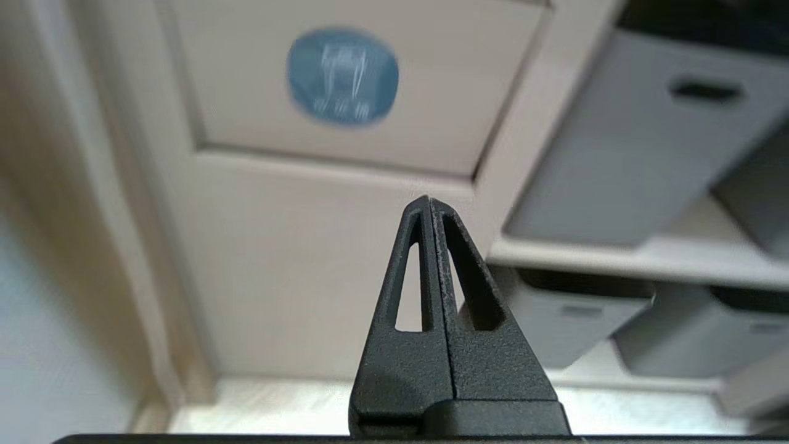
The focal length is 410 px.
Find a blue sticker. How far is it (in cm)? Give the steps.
Position in the image: (343, 76)
Edge pixels: (287, 65), (397, 87)
Size in the image = sqrt((397 - 287)^2 + (87 - 65)^2) = 112 px
Physical size: about 10.0 cm
Distance from the camera = focal length * physical size / size in the image = 410 * 10.0 / 112 = 36.6 cm
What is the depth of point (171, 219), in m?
0.479
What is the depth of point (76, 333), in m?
0.477
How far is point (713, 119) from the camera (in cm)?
43.1
